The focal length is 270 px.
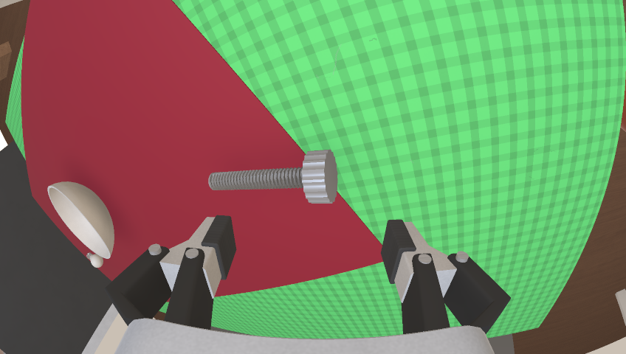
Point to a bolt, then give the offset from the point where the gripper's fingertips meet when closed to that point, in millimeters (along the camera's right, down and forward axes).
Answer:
(313,178), offset (2, -24, 23)

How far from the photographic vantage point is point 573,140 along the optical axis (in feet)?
0.341

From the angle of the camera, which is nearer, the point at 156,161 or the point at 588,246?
the point at 156,161

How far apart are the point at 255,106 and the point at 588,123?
0.198m

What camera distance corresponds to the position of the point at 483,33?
0.093m

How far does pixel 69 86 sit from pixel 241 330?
43.8 cm

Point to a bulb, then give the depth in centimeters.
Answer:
[95, 259], 39.9 centimeters

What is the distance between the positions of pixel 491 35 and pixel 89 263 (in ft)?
3.170

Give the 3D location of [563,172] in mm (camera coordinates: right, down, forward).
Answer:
(156, -3, 117)

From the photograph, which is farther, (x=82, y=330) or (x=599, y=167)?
(x=82, y=330)

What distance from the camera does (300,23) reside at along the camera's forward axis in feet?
0.371

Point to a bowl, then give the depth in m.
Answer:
(90, 212), 0.229 m

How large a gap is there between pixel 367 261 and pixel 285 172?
0.106 metres

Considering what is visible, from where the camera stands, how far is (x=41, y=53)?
153 mm

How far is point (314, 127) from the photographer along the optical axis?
0.146 m

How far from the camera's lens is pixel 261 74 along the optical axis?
0.438 ft

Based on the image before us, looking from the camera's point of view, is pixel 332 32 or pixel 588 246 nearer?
pixel 332 32

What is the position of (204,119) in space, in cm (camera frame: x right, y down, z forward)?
(-6.8, -3.6, 15.9)

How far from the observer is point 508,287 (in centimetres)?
18.9

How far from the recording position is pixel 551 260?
159mm
